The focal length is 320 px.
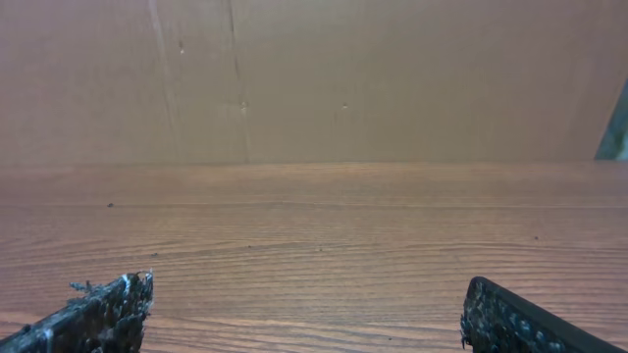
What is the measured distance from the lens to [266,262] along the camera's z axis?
1.241ft

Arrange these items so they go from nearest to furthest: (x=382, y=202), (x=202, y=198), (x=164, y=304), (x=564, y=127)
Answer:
(x=164, y=304)
(x=382, y=202)
(x=202, y=198)
(x=564, y=127)

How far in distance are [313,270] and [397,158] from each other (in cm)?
34.2

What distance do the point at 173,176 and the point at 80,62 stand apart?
274 mm

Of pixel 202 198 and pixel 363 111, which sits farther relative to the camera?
pixel 363 111

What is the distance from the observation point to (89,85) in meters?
0.609

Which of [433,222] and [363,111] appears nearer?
[433,222]

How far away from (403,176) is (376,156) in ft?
0.269

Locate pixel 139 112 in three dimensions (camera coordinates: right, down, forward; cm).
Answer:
(-33.8, -12.3, 62.4)

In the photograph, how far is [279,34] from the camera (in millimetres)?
547

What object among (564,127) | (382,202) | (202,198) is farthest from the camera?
(564,127)

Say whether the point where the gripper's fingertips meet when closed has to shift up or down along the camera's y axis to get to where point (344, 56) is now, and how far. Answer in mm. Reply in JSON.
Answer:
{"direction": "up", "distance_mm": 241}

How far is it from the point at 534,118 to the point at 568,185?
136mm

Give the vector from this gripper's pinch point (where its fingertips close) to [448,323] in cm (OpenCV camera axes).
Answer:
(12.6, 10.2, 19.6)

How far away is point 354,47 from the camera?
54.6 centimetres

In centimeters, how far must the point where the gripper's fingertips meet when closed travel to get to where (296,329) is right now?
22.6

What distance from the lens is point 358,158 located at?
2.070ft

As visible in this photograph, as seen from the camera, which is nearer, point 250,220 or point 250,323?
point 250,323

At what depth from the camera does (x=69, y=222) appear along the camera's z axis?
478 mm

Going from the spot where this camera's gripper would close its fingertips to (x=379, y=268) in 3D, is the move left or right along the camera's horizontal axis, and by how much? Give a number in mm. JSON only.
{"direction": "right", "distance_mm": 77}

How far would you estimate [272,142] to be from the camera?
63.0cm

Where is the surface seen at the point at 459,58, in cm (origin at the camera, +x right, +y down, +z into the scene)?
(25.3, -19.9, 54.1)

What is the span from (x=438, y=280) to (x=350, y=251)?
10.2 centimetres

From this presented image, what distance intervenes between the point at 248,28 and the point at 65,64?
0.362 meters

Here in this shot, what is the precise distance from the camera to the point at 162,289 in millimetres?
345

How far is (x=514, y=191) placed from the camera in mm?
501

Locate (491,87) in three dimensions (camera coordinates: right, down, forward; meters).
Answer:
(0.316, -0.153, 0.557)
